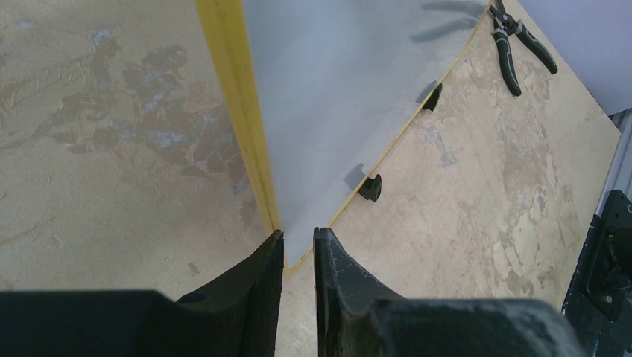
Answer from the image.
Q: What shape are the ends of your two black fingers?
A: Tapered and pointed
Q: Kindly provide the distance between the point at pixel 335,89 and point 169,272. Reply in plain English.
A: Approximately 23.5 centimetres.
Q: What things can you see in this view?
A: I can see my black gripper fingers, a pale panel with yellow edges, small black pieces beside it, a black-handled hand tool, and a mottled beige surface.
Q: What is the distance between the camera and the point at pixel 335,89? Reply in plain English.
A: 34.1 centimetres or so.
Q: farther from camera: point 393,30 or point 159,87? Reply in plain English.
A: It's point 393,30.
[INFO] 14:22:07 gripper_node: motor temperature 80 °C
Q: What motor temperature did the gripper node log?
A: The gripper node logged a motor temperature of 80 °C.
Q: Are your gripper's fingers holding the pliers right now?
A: No, they aren't.
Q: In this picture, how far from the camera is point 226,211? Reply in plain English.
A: Point 226,211 sits about 27.0 centimetres away.
